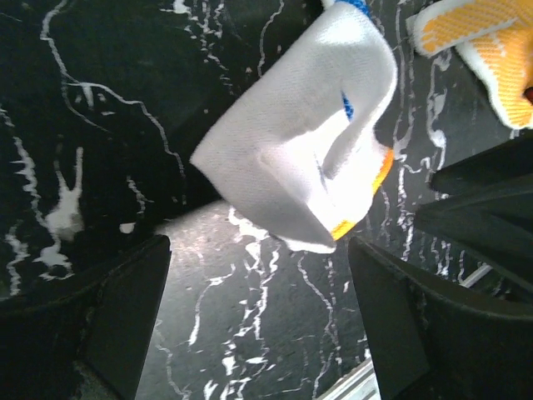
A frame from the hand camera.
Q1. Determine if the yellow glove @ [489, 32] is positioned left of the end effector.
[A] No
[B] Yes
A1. A

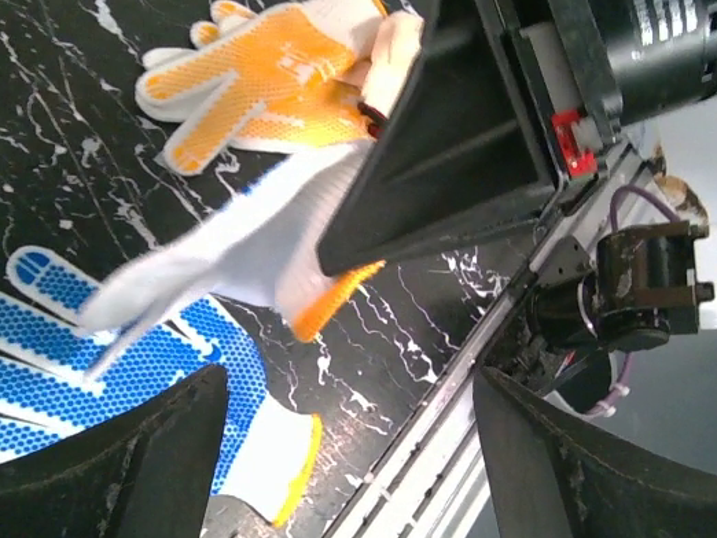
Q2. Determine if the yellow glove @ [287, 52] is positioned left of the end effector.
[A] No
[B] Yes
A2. B

